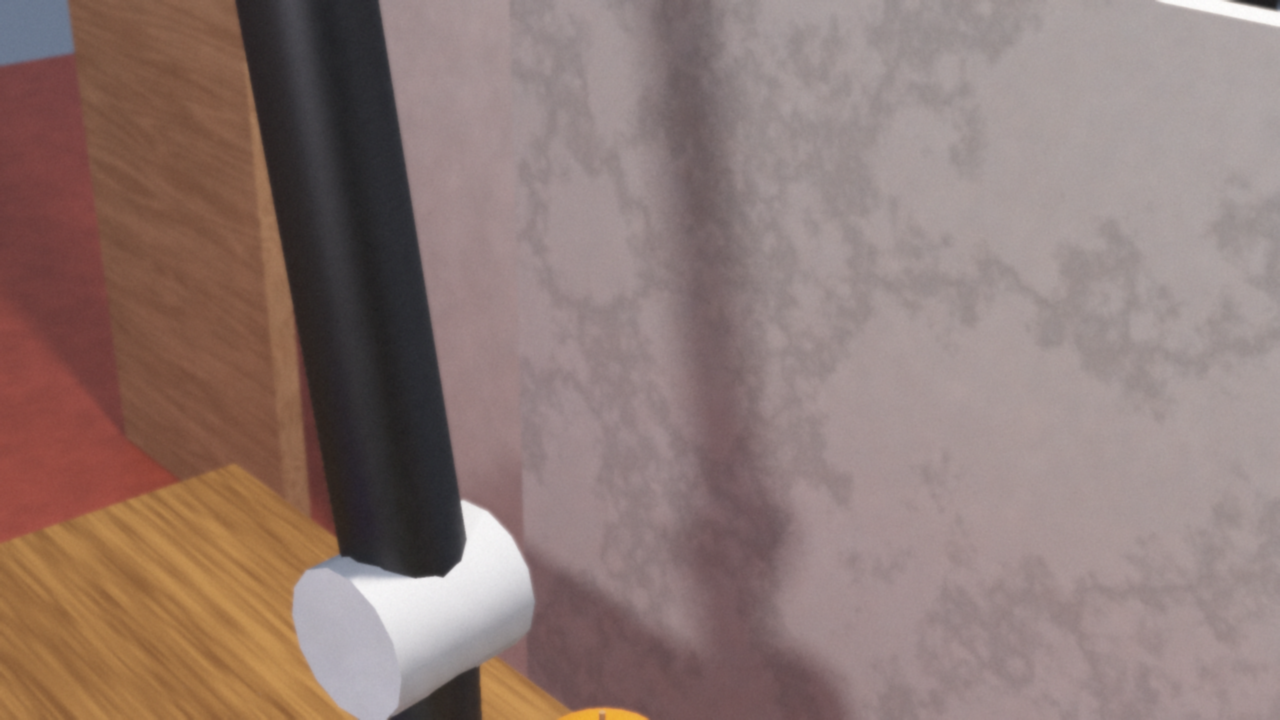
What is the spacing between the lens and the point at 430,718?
564 millimetres

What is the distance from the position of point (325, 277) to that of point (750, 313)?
1.594 ft

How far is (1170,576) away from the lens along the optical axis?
798 mm

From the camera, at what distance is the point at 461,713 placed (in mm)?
571

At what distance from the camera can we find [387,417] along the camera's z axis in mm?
527

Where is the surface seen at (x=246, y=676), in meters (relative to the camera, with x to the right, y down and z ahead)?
(-0.189, 0.152, 0.834)

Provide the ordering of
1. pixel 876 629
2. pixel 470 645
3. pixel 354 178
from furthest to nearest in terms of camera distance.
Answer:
pixel 876 629 > pixel 470 645 > pixel 354 178

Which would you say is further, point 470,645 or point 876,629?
point 876,629

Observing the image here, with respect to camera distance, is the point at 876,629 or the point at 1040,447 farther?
the point at 876,629

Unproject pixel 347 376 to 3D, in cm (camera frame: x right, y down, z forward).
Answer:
(-8.8, 0.5, 52.3)

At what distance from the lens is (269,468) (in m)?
2.293

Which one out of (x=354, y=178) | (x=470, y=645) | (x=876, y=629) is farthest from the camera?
(x=876, y=629)

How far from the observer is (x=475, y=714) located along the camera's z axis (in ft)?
1.901

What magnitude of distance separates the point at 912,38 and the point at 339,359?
40.8 cm

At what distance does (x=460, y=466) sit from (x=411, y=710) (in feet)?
4.561

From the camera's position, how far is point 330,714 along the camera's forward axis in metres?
0.807

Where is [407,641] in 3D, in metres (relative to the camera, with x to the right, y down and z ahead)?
(-0.072, 0.087, 0.534)

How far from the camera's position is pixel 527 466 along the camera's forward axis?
1.198 metres

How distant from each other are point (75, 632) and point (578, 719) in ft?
1.039

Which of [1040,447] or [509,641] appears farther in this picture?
[1040,447]

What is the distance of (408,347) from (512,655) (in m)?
1.488

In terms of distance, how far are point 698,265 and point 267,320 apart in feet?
4.205

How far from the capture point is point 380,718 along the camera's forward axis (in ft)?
1.802
